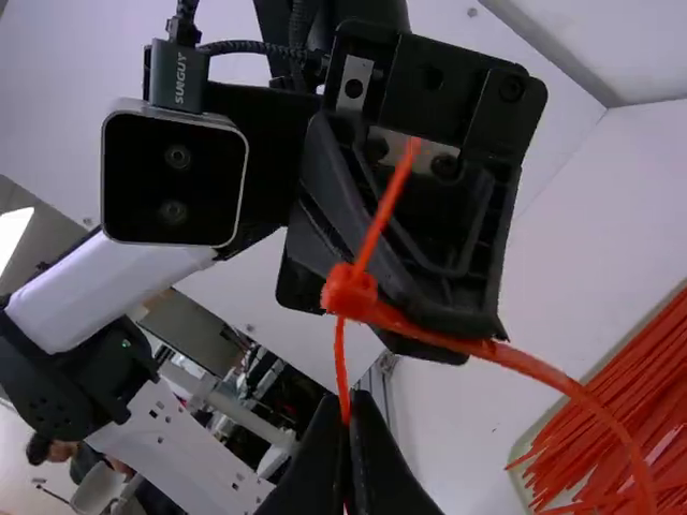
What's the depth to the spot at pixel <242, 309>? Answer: 886 mm.
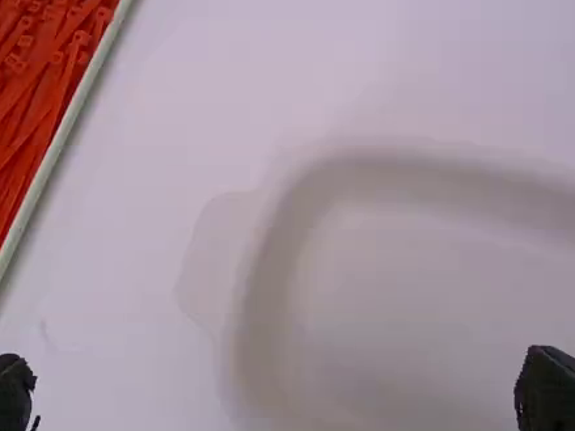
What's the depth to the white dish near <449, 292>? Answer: 243 mm.
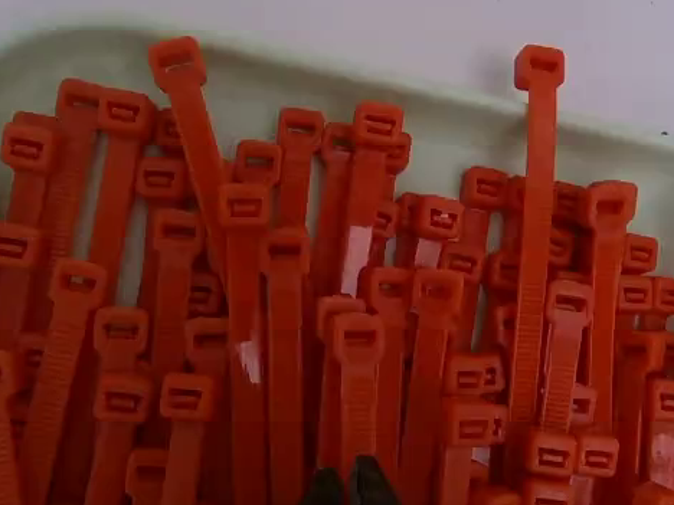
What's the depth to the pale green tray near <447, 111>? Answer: 120 mm.
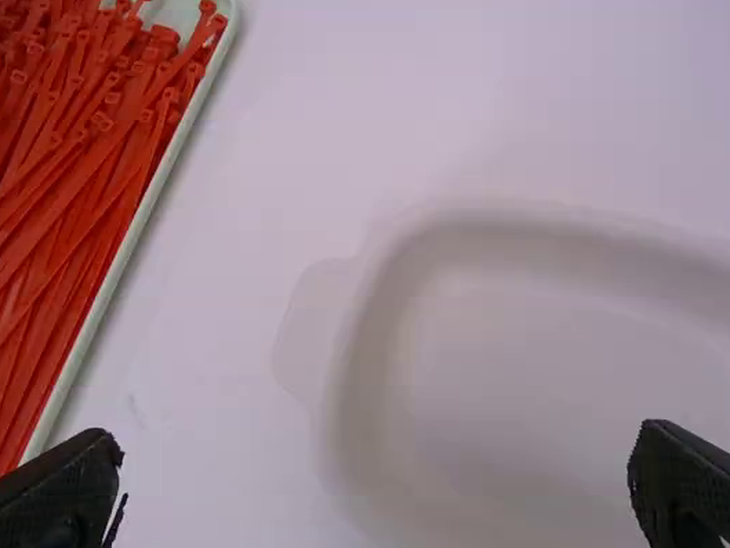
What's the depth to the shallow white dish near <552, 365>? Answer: 239 mm.
